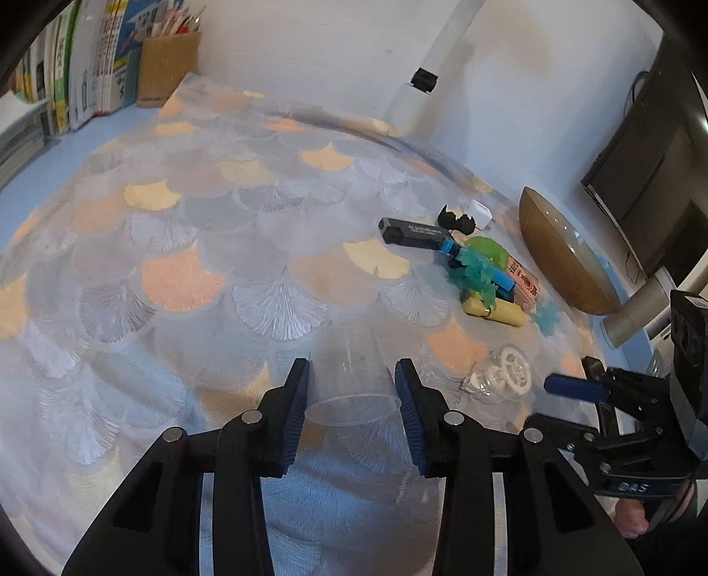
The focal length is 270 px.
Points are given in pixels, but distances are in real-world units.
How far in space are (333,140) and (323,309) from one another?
0.232 metres

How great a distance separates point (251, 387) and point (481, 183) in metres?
0.446

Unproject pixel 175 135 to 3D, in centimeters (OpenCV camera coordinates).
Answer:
(-19.2, -17.5, 21.3)

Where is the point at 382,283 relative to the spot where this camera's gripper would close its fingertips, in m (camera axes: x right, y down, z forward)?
(0.023, -0.044, 0.060)

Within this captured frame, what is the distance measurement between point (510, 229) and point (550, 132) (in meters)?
0.239

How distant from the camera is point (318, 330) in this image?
0.148 m

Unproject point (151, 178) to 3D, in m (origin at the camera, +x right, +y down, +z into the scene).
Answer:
(-0.165, -0.097, 0.165)

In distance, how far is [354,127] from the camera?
304 millimetres

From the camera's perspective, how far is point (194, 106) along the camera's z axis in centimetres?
25.8

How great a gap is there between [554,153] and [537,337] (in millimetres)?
416

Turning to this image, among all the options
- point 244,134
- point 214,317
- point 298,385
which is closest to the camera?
point 298,385

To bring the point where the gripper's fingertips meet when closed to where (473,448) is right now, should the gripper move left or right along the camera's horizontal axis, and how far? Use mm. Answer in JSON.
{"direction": "right", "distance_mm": 34}

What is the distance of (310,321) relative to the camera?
15.0 cm

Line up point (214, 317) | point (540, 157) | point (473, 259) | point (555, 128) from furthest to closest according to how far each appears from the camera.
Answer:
point (540, 157)
point (555, 128)
point (473, 259)
point (214, 317)

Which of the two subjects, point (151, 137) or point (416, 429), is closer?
point (416, 429)

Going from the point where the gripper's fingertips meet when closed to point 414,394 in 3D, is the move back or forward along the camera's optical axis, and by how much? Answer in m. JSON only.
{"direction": "back", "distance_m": 0.040}

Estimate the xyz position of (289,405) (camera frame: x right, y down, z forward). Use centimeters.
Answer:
(-2.1, 3.7, 8.5)

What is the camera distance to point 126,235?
12.9 centimetres

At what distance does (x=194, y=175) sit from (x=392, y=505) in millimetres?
266

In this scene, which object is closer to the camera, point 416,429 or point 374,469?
point 416,429

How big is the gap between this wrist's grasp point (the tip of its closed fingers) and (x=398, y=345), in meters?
0.044

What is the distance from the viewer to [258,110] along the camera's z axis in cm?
28.3

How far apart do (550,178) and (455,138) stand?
241mm

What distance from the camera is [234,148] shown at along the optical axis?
230 millimetres

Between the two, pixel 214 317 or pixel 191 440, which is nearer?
pixel 191 440

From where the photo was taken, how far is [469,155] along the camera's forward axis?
16.39 inches

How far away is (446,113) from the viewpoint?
14.14 inches
